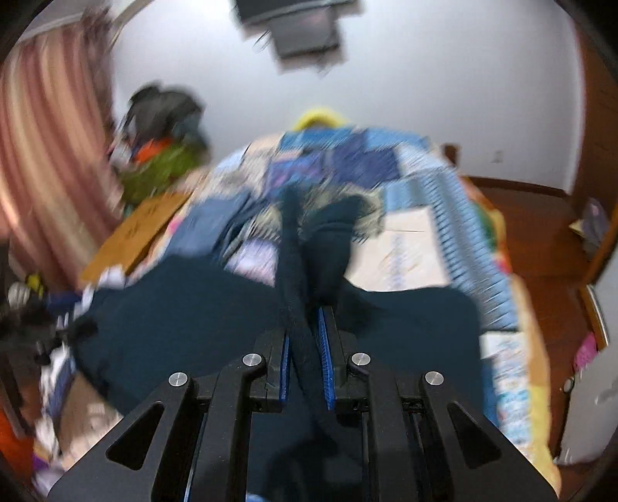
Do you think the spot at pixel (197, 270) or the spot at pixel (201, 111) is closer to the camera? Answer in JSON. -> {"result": "spot at pixel (197, 270)"}
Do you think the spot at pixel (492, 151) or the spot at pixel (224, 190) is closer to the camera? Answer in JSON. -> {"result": "spot at pixel (224, 190)"}
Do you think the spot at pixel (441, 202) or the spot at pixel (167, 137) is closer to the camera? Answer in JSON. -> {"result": "spot at pixel (441, 202)"}
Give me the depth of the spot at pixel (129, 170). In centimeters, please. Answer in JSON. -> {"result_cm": 135.2}
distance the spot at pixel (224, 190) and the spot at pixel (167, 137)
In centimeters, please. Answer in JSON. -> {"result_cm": 114.4}
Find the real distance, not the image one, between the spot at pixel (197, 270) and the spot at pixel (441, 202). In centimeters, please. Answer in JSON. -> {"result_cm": 42.8}
